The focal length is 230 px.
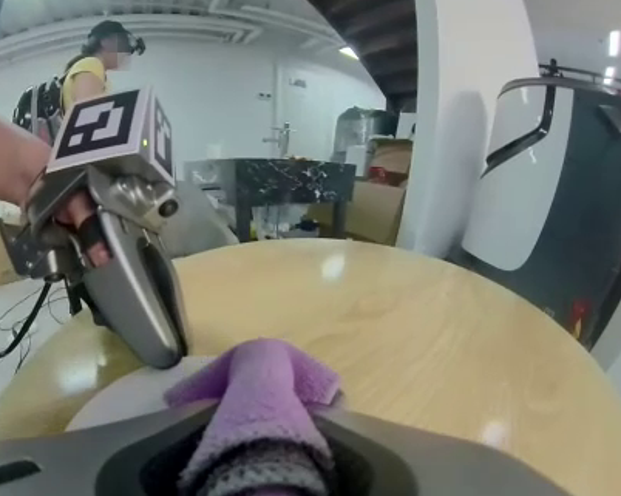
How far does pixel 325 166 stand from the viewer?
2.749ft

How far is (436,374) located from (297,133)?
379.3cm

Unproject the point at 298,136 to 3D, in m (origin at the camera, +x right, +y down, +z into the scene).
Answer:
(-0.130, -1.694, 3.501)

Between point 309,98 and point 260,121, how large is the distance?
0.895 metres

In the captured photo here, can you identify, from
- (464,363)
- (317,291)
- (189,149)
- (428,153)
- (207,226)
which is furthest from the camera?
(189,149)

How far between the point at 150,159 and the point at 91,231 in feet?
0.195

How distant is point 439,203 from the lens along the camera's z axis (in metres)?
0.993

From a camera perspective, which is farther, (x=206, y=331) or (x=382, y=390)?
(x=206, y=331)

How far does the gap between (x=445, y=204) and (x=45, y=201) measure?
1224 millimetres

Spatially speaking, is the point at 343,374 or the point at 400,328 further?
the point at 400,328

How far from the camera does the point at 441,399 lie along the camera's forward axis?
0.451 ft

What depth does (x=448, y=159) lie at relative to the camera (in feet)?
3.077

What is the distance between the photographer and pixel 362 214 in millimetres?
1103

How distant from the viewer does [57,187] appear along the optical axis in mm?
89

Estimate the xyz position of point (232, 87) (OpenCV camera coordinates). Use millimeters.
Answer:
(-912, -2150, 2731)

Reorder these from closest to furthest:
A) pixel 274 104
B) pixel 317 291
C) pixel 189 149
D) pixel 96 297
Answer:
pixel 96 297, pixel 317 291, pixel 189 149, pixel 274 104

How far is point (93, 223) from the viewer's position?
0.107 metres

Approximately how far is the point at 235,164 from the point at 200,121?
8.799 ft

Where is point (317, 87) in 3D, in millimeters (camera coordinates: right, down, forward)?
(194, -2459, 3377)

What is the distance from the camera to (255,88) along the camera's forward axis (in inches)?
114.44

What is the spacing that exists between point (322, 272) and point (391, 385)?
6.64 inches

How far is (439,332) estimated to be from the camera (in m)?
0.208
